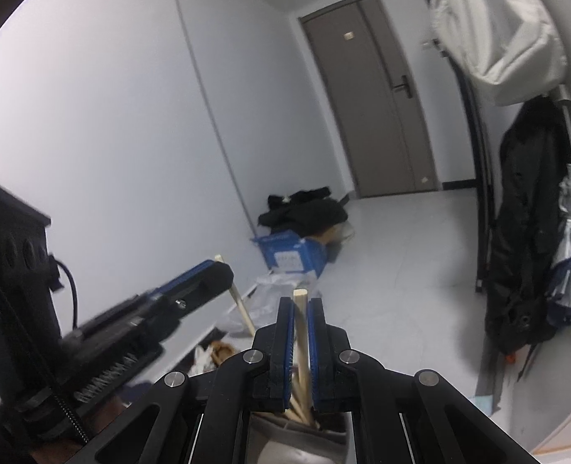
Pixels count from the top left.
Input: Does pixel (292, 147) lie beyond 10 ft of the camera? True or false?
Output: False
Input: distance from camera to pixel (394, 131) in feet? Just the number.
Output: 6.8
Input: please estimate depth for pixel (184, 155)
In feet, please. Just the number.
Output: 3.7
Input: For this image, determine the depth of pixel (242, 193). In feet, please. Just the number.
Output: 4.6
